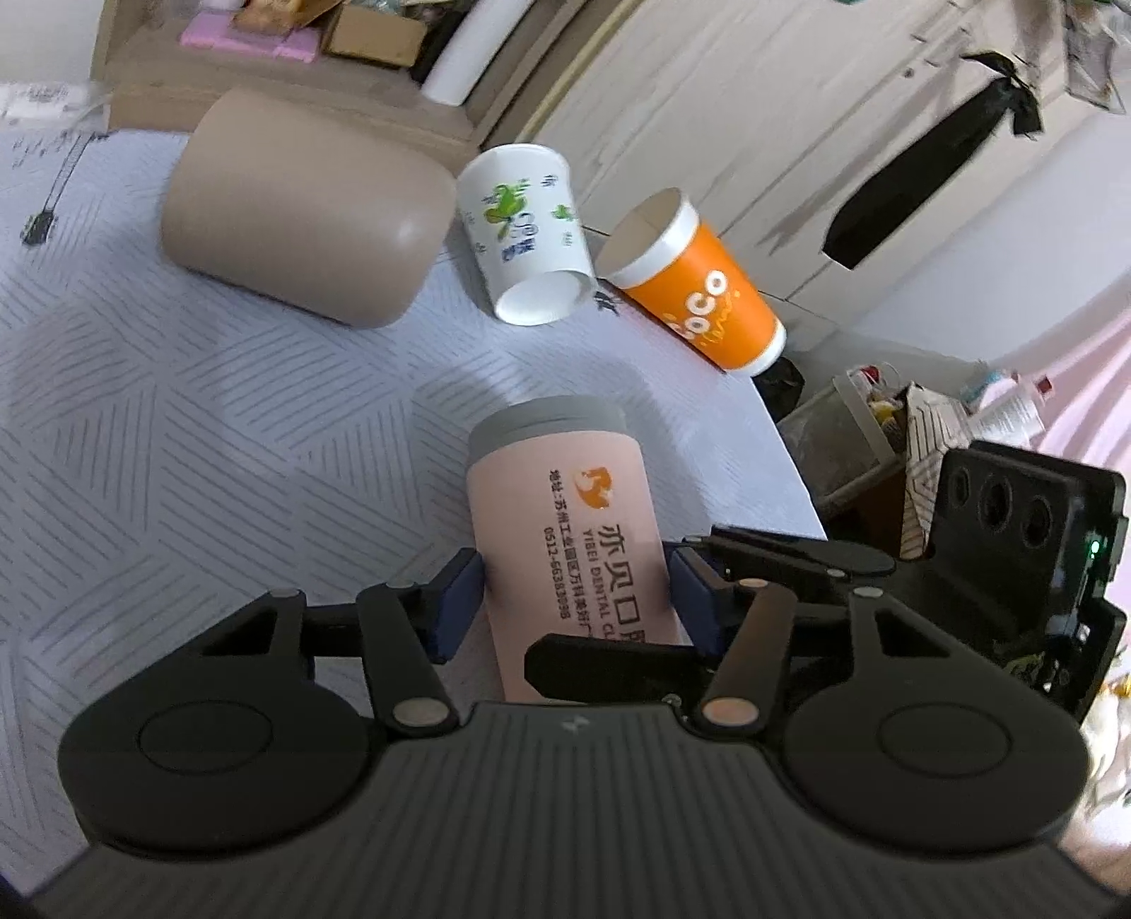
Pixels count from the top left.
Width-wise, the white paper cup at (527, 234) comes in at 2.3 inches.
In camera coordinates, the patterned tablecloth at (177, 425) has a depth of 5.7 inches.
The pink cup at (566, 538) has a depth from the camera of 5.5 inches.
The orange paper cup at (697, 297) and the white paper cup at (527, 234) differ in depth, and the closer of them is the white paper cup.
